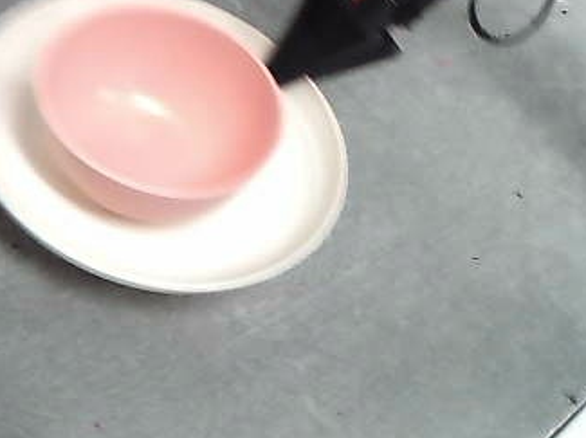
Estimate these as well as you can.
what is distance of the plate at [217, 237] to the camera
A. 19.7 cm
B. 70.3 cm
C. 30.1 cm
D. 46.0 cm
D. 46.0 cm
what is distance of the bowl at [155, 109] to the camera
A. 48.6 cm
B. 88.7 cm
A. 48.6 cm
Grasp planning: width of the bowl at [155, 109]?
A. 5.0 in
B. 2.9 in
A. 5.0 in
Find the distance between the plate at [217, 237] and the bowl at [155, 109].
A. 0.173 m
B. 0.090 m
B. 0.090 m
